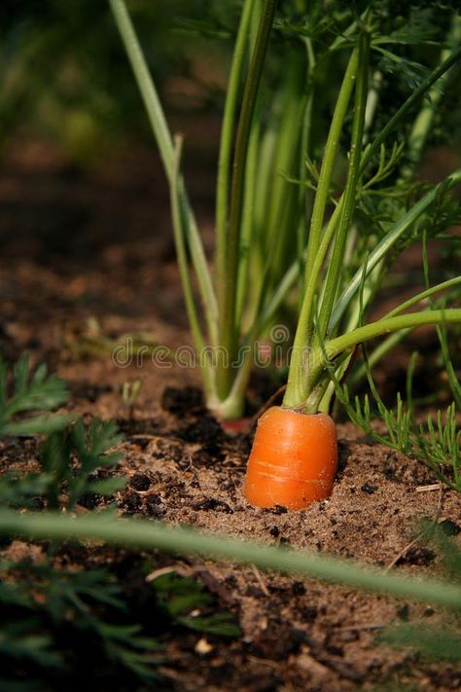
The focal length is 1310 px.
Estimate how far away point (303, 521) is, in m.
0.477
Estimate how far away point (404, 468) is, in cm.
50.7
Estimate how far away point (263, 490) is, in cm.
48.6
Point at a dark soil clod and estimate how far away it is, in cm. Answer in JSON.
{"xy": [182, 400], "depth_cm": 59.7}
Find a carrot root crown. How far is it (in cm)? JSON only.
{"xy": [292, 459], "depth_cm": 48.2}
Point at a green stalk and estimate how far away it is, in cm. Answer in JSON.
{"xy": [318, 240], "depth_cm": 48.5}
